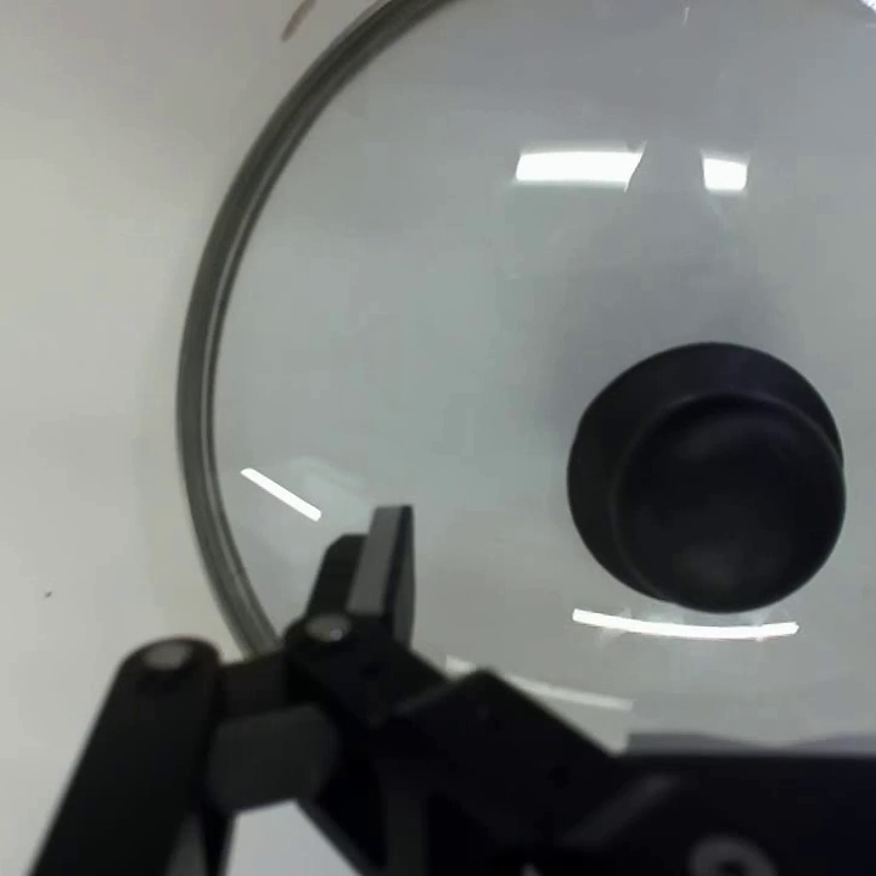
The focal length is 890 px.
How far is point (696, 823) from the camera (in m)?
0.076
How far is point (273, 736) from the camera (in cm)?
11.0
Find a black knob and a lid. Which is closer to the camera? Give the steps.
Black knob: pixel (705, 470), depth ≈ 17.6 cm
Lid: pixel (698, 281), depth ≈ 22.3 cm
Depths: 17.6 < 22.3
Closer to the camera: black knob
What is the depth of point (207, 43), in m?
0.217
